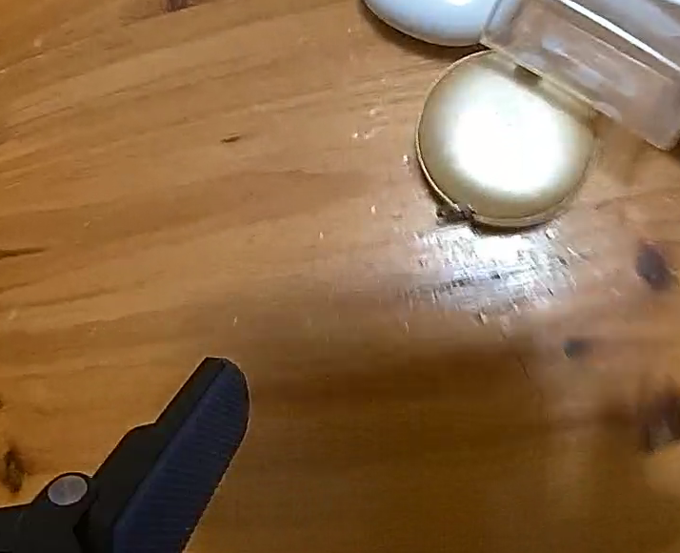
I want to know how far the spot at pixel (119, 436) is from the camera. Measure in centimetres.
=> 18.5cm.
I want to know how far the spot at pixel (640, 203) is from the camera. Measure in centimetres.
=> 16.2cm.
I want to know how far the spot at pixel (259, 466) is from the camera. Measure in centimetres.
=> 17.6cm.
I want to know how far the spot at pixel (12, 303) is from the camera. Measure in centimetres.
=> 19.8cm.
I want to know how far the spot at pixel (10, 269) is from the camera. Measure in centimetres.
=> 20.0cm.
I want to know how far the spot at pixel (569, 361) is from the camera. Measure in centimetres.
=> 16.2cm.
